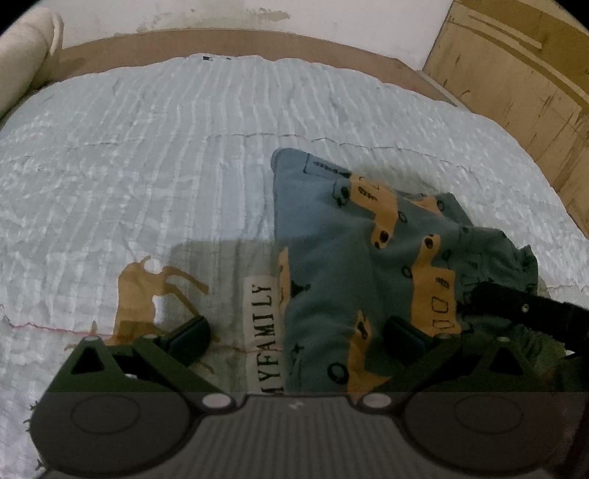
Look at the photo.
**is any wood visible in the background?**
yes, there is

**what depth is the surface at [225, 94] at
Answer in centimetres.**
about 30.7 cm

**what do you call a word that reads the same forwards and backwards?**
a palindrome

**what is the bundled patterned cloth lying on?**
on the pale quilted cover

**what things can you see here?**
there's a black gripper, a bundled dark grey-blue cloth with orange prints, a pale quilted cover with printed letters and some wooden furniture.

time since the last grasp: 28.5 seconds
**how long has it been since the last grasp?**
it's been 28.5 seconds since the last grasp.

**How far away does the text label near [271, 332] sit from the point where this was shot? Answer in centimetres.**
about 14.3 cm

